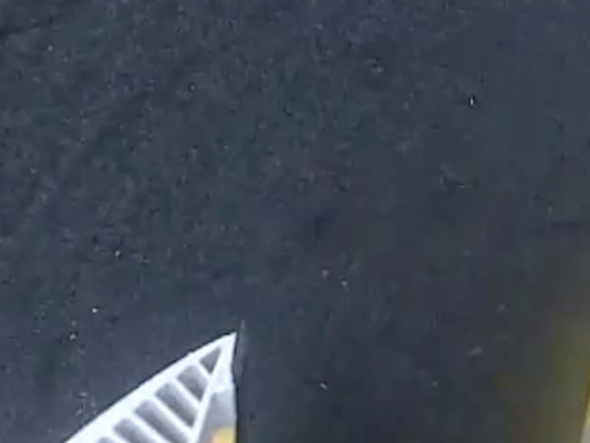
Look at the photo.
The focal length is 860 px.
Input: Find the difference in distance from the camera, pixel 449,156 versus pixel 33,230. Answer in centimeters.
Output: 2.9
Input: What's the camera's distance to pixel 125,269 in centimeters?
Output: 18.1
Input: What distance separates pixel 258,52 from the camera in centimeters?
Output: 20.3
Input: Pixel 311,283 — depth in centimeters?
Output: 19.0
